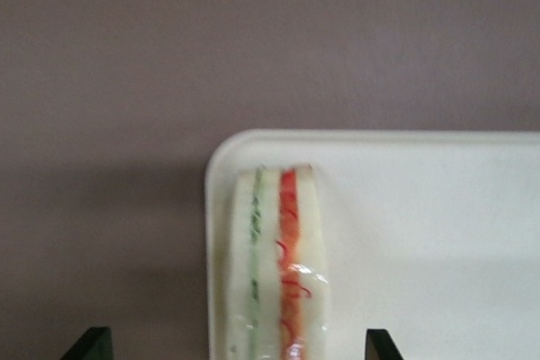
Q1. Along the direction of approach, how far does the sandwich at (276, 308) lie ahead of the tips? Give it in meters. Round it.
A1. About 0.05 meters.

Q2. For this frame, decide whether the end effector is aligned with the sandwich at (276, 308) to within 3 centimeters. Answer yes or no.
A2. Yes.

